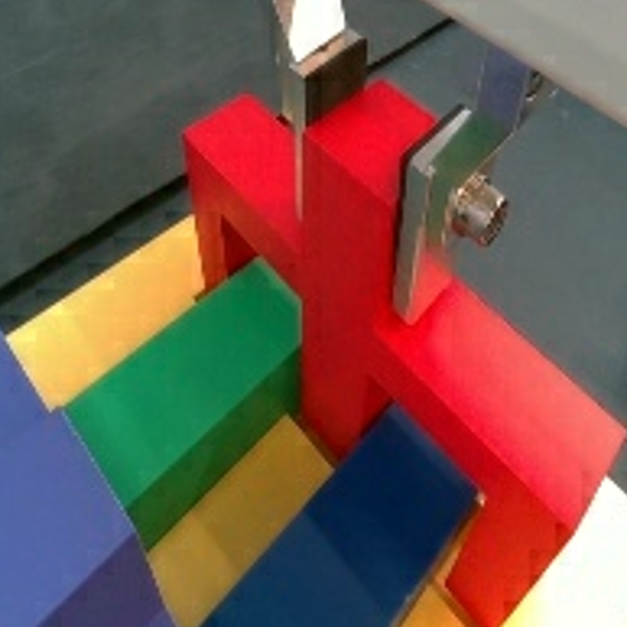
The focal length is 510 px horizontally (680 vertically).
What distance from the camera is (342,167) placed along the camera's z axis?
12.5 centimetres

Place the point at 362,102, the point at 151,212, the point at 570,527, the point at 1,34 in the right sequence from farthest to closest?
the point at 151,212 → the point at 1,34 → the point at 362,102 → the point at 570,527

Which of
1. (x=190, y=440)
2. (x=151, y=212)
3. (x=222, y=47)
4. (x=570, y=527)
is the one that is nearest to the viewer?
(x=570, y=527)

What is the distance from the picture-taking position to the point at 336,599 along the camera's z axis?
0.457 ft

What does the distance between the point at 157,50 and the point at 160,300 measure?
169 millimetres

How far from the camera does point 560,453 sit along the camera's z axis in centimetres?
12.4

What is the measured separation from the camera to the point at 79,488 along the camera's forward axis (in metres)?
0.103

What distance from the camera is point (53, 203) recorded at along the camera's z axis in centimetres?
30.4

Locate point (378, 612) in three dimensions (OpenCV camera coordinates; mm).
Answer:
(18, 62, 138)

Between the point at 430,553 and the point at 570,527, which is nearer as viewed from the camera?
the point at 570,527

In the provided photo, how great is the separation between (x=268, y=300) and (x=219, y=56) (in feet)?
0.718

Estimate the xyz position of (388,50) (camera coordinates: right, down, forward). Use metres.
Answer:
(0.068, -0.178, 0.464)

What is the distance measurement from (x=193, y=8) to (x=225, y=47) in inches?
1.09

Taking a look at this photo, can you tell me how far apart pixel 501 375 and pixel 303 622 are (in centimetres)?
7.4

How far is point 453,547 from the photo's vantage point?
0.175 m

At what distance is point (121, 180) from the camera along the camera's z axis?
1.071ft

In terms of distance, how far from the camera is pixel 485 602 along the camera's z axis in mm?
154

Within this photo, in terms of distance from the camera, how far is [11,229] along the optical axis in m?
0.292

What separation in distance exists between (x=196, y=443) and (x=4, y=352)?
61 mm

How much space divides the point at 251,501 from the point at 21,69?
0.237 m

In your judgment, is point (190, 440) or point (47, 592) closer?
point (47, 592)

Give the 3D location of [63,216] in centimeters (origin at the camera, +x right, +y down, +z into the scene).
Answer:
(-14.7, -4.3, 30.7)

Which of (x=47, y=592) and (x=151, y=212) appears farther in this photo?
(x=151, y=212)
